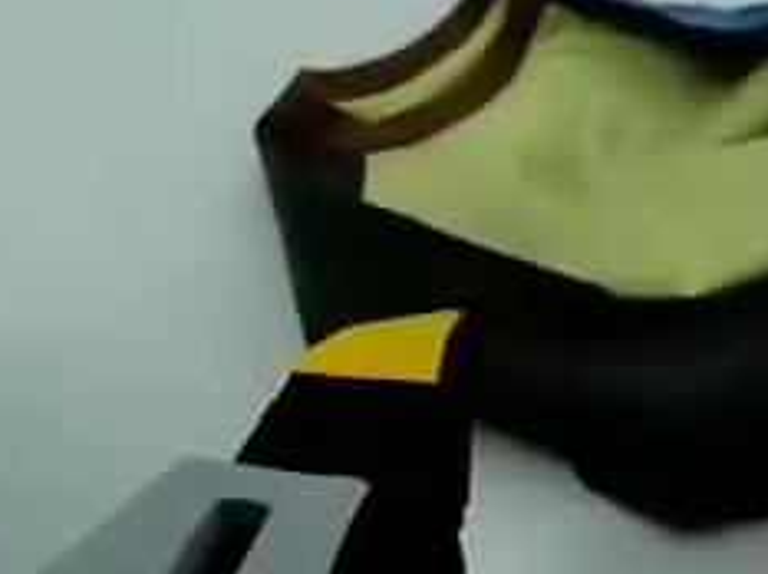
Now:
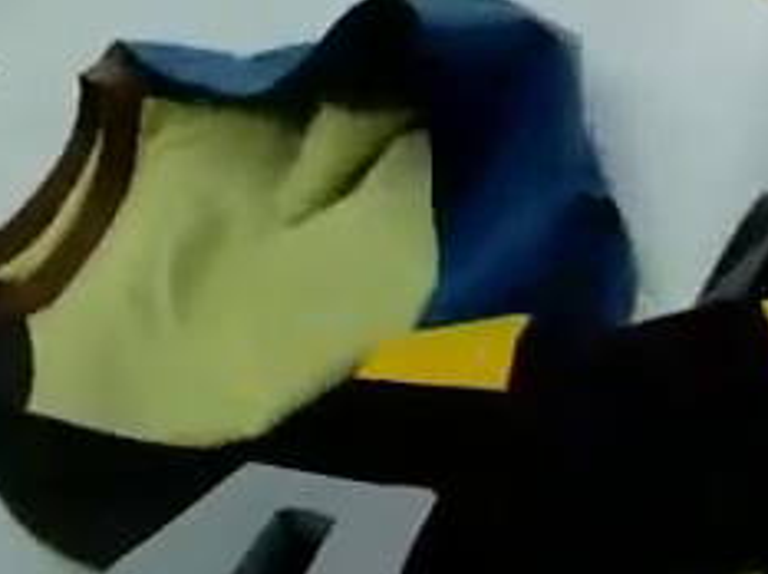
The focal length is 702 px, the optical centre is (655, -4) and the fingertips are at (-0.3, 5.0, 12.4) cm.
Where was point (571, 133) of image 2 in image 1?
out of view
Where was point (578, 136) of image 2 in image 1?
out of view
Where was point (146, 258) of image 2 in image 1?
[551, 130]
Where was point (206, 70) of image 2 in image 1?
out of view
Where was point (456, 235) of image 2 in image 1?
out of view
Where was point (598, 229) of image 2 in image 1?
out of view
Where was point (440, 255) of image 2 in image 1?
out of view
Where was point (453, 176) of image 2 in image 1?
out of view
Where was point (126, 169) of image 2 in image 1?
[517, 56]
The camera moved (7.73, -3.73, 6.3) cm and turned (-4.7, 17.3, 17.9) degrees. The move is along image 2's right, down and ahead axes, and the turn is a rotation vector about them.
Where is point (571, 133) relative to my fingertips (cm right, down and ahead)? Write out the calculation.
In image 1: out of view, so can't triangulate
Depth by eye ≈ 18.8 cm
Right of the camera = (x - centre x) × depth / focal length = (571 - 655) × 18.8 / 702 = -2.2 cm
Down from the camera = (y - centre y) × depth / focal length = (133 - (-4)) × 18.8 / 702 = 3.7 cm
Offset = (right, down, depth) - fingertips = (-2.2, 3.7, 18.8) - (-0.3, 5.0, 12.4) = (-1.9, -1.3, 6.4) cm
Between the fingers? no
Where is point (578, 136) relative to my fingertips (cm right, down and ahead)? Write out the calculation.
In image 1: out of view, so can't triangulate
Depth by eye ≈ 19.0 cm
Right of the camera = (x - centre x) × depth / focal length = (578 - 655) × 19.0 / 702 = -2.1 cm
Down from the camera = (y - centre y) × depth / focal length = (136 - (-4)) × 19.0 / 702 = 3.8 cm
Offset = (right, down, depth) - fingertips = (-2.1, 3.8, 19.0) - (-0.3, 5.0, 12.4) = (-1.8, -1.2, 6.6) cm
Between the fingers? no
